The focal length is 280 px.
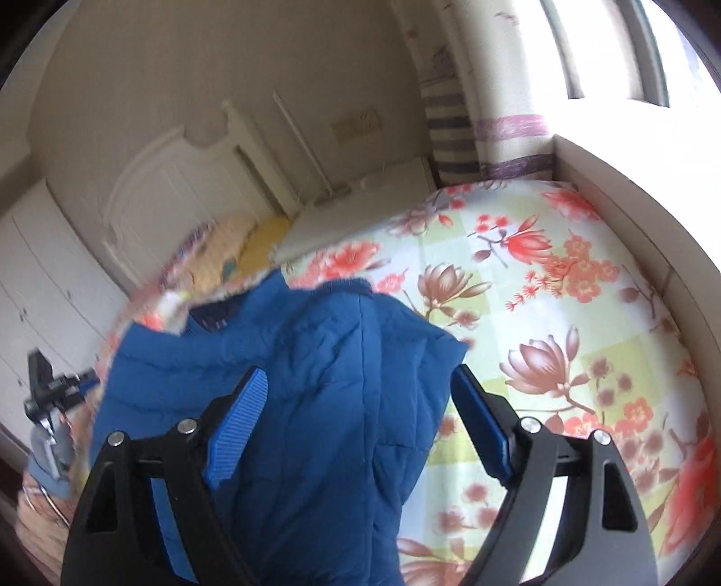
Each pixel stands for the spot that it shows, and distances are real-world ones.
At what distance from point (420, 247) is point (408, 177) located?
60.9 centimetres

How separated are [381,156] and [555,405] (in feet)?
3.20

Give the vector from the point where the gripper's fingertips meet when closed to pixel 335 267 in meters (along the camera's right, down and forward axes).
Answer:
(-0.032, -0.073, 0.208)

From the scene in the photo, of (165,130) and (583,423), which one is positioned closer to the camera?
(583,423)

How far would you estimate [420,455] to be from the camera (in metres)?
0.13

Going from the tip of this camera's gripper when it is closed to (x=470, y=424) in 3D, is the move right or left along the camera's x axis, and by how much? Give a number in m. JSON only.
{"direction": "right", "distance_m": 0.038}

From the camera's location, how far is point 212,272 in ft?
2.89

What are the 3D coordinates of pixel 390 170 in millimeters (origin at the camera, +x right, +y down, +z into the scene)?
(107, -439, 890)

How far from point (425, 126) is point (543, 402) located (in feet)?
3.13

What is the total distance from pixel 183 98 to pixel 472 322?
1.29 metres

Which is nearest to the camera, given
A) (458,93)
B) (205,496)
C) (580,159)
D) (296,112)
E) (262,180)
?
(205,496)

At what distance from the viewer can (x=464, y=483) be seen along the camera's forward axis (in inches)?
4.90

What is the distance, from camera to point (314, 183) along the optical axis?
3.318 feet

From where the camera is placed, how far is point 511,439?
0.211ft

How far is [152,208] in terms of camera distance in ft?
3.62

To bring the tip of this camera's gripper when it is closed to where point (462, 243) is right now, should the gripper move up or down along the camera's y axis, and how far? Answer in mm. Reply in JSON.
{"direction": "up", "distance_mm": 90}

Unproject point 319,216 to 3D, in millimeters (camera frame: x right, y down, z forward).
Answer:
(-134, -264, 883)

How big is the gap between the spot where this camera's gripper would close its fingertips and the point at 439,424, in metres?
0.06

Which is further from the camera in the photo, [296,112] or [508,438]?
[296,112]

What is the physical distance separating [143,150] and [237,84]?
1.893 ft

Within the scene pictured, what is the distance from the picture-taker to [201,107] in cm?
78.7

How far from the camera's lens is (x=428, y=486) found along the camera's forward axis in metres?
0.13

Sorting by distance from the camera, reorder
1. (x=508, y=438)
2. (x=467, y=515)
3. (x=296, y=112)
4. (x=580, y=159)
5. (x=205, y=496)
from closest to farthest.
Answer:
(x=205, y=496) < (x=508, y=438) < (x=467, y=515) < (x=580, y=159) < (x=296, y=112)

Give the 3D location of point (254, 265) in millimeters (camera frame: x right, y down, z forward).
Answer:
(-351, -104, 879)

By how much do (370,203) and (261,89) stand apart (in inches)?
24.22

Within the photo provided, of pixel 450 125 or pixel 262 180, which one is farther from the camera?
pixel 262 180

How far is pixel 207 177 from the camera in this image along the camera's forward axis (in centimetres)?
98.2
